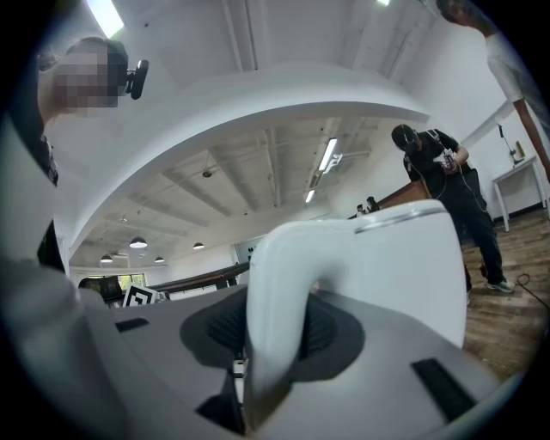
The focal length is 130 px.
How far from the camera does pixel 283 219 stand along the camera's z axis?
23.137 ft

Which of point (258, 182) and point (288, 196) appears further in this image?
point (288, 196)

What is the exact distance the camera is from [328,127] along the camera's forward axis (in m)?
2.760

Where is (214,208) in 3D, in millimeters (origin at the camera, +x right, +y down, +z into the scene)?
(-2903, -580, 5643)

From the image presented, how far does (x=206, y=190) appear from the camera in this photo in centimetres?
458.2

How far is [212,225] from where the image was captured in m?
6.967

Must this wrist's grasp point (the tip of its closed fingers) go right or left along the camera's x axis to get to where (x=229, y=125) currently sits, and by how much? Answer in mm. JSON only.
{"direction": "left", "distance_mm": 444}

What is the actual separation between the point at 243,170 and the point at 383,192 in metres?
4.581

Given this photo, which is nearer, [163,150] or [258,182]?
[163,150]

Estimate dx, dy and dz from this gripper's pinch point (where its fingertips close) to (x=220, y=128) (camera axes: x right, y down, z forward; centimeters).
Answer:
(-53.3, -93.8, 91.7)

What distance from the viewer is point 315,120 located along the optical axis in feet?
8.578

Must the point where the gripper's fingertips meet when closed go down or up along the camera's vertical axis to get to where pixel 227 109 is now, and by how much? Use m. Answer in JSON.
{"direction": "up", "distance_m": 1.161}

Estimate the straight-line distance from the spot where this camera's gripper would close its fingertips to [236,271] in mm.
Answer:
1018

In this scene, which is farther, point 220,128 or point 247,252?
point 247,252

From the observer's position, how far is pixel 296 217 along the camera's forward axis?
278.35 inches

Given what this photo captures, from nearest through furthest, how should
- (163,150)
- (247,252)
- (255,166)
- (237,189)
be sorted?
(163,150) < (255,166) < (237,189) < (247,252)

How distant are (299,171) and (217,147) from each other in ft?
9.778

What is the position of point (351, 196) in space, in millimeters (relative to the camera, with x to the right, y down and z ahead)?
(3216, -1065, 5113)

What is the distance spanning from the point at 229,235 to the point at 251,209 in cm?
189.6

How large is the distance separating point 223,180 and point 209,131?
358.0cm

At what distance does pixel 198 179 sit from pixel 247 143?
2.098 m

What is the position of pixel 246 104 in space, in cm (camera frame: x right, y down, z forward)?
(-30.3, -115.1, 100.1)

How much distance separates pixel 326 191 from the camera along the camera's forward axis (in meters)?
6.753

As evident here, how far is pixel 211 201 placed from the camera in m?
5.369

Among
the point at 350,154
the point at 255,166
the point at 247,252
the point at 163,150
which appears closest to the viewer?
the point at 163,150

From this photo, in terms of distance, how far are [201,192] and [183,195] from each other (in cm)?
69.8

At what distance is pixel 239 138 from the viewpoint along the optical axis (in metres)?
2.871
